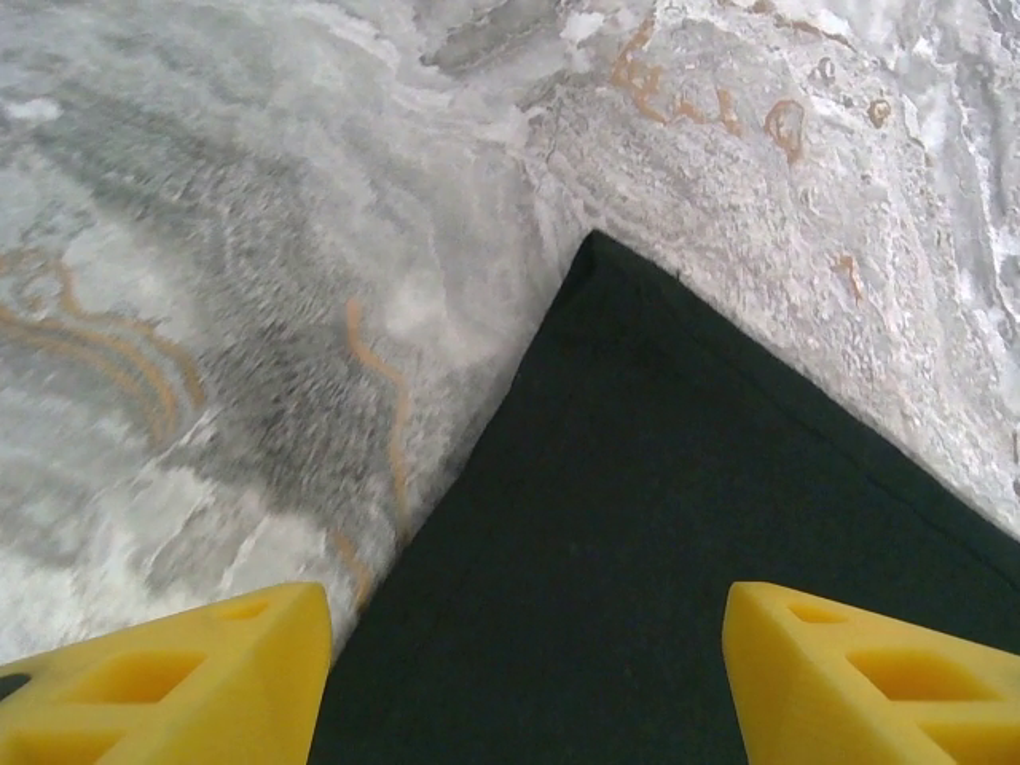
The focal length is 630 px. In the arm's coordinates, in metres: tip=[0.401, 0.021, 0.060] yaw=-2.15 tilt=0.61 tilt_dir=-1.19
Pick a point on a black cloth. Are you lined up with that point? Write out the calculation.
Black cloth: pixel (657, 462)
Where the gripper would land if it went straight down: (455, 558)
Offset right in the picture ≈ 0.050 m
Offset up in the picture ≈ 0.018 m
Picture right, in the arm's axes = (cos(yaw), sin(yaw)) = (cos(-2.15), sin(-2.15)) = (-0.547, -0.837)
Picture up, in the arm's axes = (-sin(yaw), cos(yaw)) = (0.837, -0.547)
Move = offset right × picture right + offset up × picture up = 0.050 × (-0.547, -0.837) + 0.018 × (0.837, -0.547) = (-0.012, -0.052) m
New position = tip + move = (0.401, 0.021) + (-0.012, -0.052) = (0.389, -0.031) m
Length of the move = √((-0.012)² + (-0.052)²) = 0.053 m
Lined up (within 0.02 m)? 0.053 ≥ 0.02, so no
